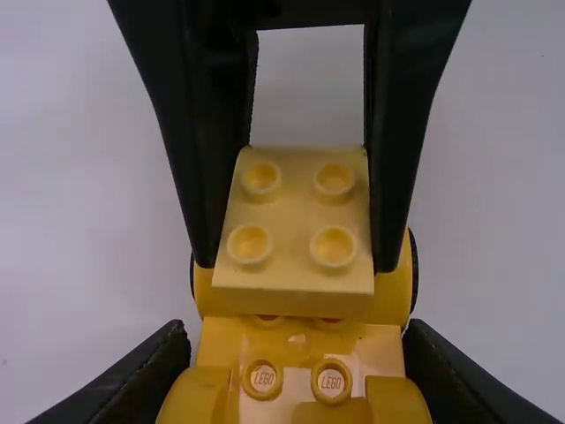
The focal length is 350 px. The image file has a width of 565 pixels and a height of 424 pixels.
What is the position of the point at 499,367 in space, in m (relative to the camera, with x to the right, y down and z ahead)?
(0.060, 0.043, 0.097)

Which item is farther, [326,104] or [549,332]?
[326,104]

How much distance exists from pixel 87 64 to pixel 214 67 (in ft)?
0.572

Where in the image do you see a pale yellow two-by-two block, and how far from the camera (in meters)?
(292, 208), 0.079 meters

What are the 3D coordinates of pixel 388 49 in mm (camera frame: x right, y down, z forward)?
(17, -28, 58)

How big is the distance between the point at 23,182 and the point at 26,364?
8.4 centimetres

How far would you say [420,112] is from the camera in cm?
6.1

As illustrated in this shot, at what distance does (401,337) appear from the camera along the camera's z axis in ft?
0.269

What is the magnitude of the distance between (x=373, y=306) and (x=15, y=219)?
147 mm

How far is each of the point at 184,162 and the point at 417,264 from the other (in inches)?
2.46

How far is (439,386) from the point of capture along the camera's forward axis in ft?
0.197

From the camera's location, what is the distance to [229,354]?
0.082m

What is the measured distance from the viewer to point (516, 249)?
11.7cm

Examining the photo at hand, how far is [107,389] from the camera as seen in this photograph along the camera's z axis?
62 mm

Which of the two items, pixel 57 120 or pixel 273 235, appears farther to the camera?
pixel 57 120

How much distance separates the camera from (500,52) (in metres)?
0.178

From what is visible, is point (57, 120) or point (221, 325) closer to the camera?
point (221, 325)

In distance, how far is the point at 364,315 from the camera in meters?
0.077
